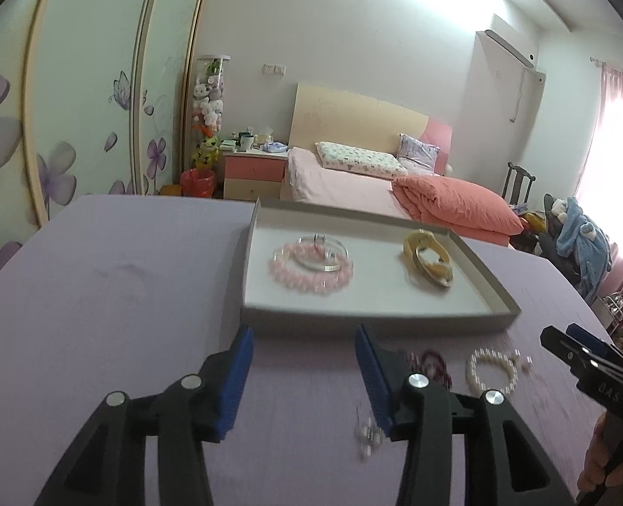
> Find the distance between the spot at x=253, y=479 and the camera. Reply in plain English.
That's 115 mm.
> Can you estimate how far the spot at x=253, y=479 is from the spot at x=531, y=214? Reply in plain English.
Estimated: 2643 mm.
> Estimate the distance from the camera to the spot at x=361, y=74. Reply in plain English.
Maybe 1831 mm.
